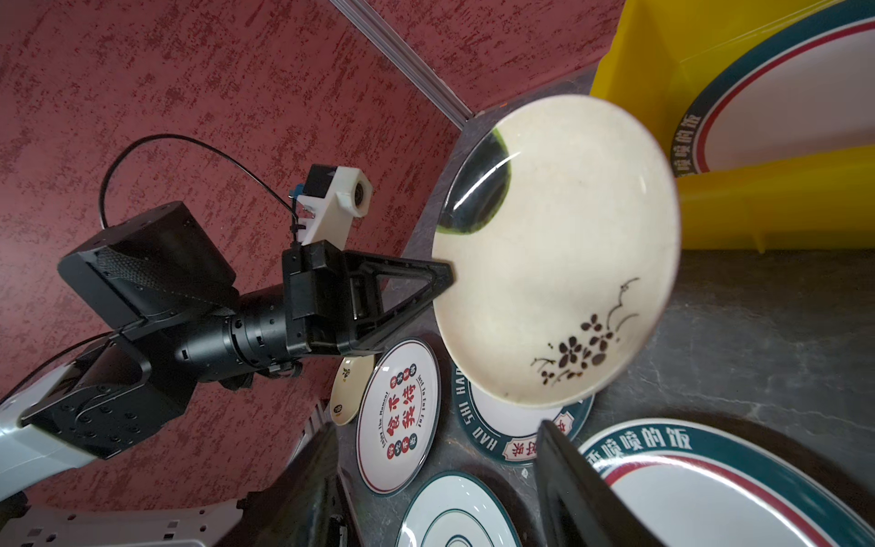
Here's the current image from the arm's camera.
> Shift the hand to face the cream plate @ <558, 246>: how much over and up or down? Reply in plain English.
Aligning the claw with the cream plate @ <558, 246> in the gripper frame takes 65 mm right and 26 mm up.
> From the tips of the fingers, how far forward along the approach axis is the cream plate @ <558, 246>? Reply in plain English.
The gripper's remaining advance to be level with the cream plate @ <558, 246> is 85 mm.
